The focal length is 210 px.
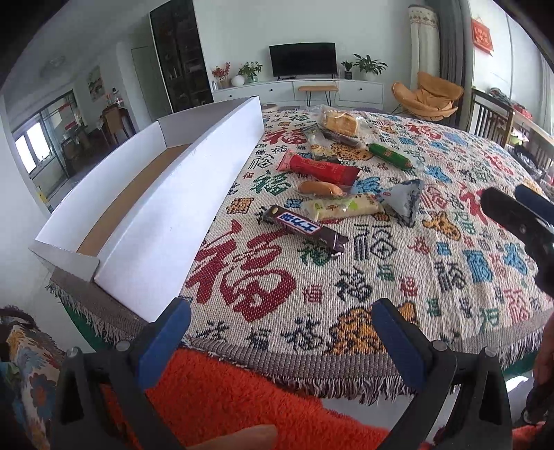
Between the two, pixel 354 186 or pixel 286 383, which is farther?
pixel 354 186

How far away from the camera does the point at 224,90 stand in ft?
7.887

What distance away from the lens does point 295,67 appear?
2.145 m

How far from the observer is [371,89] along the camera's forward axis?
80.57 inches

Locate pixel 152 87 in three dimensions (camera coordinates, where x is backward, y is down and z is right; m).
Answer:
(-2.747, -2.867, -2.436)

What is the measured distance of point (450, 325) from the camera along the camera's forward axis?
141mm

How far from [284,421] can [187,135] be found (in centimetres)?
61.2

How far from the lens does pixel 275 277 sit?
208mm

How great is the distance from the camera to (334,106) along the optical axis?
2.317 meters

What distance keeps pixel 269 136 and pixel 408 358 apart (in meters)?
0.497

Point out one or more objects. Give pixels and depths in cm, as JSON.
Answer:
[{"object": "white box", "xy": [166, 194], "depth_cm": 17.6}, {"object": "pale wafer pack", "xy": [342, 209], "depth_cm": 24.1}, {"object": "orange rug", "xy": [242, 390], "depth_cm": 11.3}, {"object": "silver pouch", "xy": [404, 201], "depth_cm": 22.4}, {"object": "wrapped cake", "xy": [340, 121], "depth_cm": 39.0}, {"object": "patterned cloth", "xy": [381, 284], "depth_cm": 18.7}]

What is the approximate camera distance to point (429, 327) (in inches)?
5.74

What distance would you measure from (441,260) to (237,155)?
33.7 cm

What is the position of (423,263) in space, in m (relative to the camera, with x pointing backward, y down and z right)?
(-0.193, 0.027, 0.155)

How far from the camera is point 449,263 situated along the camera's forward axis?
0.607 ft

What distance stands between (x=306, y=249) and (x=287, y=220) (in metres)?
0.038

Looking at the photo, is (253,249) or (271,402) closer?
(271,402)

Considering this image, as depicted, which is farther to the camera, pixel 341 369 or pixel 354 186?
pixel 354 186
